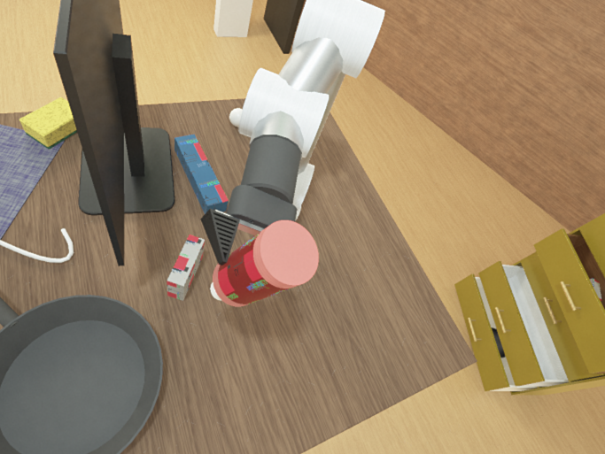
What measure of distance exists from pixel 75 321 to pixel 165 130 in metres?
0.436

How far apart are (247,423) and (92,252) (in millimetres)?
387

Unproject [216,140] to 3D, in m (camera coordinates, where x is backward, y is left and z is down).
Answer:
(-0.837, 0.202, -0.204)

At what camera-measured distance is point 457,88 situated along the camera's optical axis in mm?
2313

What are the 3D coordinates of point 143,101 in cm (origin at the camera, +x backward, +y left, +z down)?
(-189.2, 85.2, -67.3)

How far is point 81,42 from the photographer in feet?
0.947

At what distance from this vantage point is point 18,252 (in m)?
0.590

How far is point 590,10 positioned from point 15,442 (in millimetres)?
2512

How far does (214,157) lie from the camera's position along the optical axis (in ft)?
2.658

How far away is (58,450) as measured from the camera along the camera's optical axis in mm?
480

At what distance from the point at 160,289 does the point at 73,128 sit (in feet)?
1.283

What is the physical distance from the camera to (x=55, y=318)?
0.542 metres

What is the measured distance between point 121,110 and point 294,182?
33.2 centimetres

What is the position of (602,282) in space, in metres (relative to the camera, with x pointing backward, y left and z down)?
(-1.412, -1.133, 0.208)

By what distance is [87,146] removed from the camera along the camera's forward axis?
12.08 inches

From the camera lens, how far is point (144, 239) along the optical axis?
2.183 feet

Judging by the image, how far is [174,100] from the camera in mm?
1960

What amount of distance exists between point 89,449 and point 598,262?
1.597 m
